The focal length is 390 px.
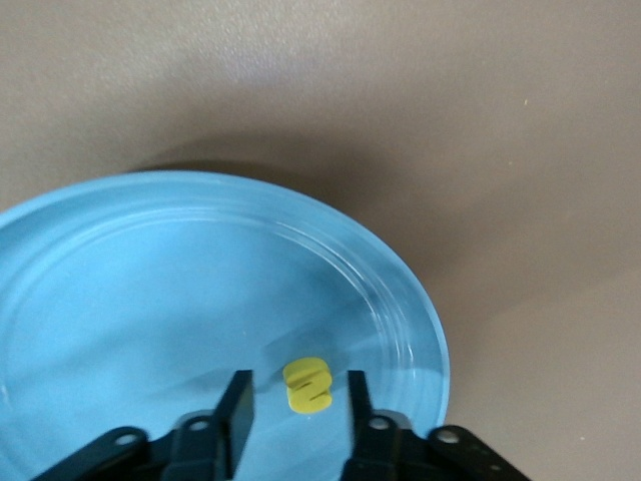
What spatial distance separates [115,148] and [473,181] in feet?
0.440

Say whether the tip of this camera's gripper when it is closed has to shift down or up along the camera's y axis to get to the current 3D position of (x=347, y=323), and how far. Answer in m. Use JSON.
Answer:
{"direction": "up", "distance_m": 0.029}

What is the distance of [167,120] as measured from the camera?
0.430 ft

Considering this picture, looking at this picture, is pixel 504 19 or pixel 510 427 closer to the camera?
pixel 504 19

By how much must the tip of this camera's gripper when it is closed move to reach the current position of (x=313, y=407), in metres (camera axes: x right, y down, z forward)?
(0.006, 0.010, 0.007)

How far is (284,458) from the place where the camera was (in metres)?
0.185

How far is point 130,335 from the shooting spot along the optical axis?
15.2 centimetres

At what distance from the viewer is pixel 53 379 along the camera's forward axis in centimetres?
15.2

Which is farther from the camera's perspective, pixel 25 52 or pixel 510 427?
pixel 510 427

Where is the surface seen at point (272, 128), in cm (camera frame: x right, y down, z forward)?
(-1.8, -4.1, 13.7)

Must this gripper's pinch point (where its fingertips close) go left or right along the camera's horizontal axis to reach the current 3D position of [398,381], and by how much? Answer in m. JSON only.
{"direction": "right", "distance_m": 0.044}

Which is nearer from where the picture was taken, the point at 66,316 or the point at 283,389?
the point at 66,316

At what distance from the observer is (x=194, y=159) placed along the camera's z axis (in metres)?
0.137

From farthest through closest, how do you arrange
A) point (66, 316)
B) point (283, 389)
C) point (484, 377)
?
point (484, 377)
point (283, 389)
point (66, 316)

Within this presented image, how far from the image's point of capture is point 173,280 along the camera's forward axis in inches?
5.77

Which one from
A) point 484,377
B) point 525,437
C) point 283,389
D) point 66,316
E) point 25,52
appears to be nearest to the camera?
point 25,52

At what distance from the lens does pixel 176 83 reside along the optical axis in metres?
0.128

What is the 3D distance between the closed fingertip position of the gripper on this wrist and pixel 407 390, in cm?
4.8

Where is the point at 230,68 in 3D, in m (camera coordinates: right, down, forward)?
(-0.031, -0.059, 0.128)

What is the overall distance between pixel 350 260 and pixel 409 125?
0.055 meters

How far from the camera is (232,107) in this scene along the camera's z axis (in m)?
0.133

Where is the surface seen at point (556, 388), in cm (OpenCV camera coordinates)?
(12.5, 7.7, 20.7)

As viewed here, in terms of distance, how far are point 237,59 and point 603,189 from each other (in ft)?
0.524

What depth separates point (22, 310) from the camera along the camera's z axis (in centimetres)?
13.8

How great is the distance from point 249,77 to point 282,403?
5.33 inches

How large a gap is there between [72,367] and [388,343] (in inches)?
5.04
